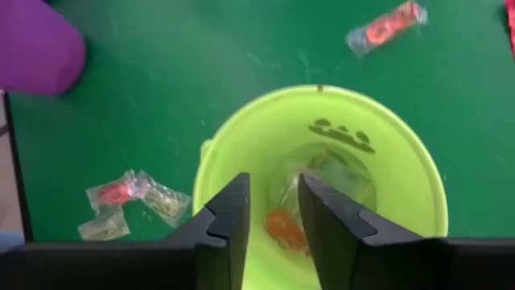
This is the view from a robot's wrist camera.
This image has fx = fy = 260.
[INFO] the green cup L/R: right
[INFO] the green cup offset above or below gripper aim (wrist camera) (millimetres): up: 4
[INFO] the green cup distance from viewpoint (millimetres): 202
